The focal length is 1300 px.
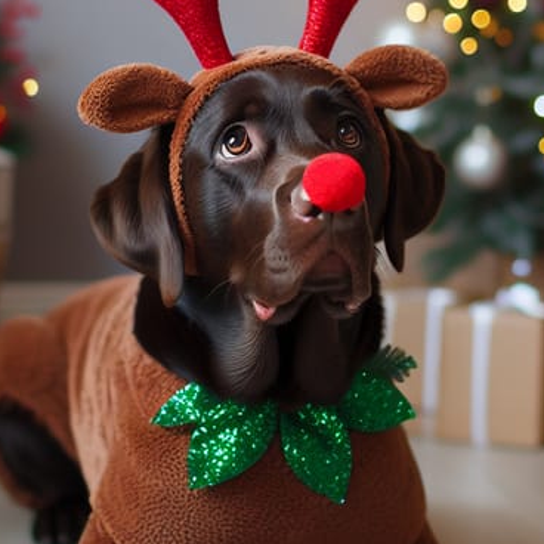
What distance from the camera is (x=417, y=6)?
3.02 meters

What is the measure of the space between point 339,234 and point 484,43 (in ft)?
5.90

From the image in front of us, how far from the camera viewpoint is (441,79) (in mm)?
1368

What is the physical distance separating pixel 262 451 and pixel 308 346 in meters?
0.12

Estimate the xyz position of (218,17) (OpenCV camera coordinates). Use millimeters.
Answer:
(-58, -276, 1409)

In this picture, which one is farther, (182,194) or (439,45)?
(439,45)

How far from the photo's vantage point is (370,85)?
1.38m

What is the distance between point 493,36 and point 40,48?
4.20ft

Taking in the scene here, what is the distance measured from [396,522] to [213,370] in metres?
0.26

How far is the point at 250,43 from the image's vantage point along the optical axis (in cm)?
352

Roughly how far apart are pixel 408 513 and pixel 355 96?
17.8 inches

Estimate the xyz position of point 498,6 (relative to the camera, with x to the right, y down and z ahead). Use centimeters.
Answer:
(50, -58, 285)

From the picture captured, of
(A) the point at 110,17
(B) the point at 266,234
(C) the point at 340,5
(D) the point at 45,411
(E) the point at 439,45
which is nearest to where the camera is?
(B) the point at 266,234

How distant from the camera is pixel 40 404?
189cm

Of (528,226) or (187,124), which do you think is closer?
(187,124)

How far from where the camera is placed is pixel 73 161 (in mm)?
3541

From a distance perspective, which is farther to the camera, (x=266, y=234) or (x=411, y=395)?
(x=411, y=395)

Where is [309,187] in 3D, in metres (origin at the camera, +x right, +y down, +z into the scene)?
(0.03, -0.07, 1.13)

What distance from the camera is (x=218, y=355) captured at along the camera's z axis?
1329 millimetres

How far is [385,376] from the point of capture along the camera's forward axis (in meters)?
1.44

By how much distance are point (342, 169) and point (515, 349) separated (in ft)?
4.96

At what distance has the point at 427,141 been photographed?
290 cm

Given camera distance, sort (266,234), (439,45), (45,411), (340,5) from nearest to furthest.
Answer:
(266,234)
(340,5)
(45,411)
(439,45)
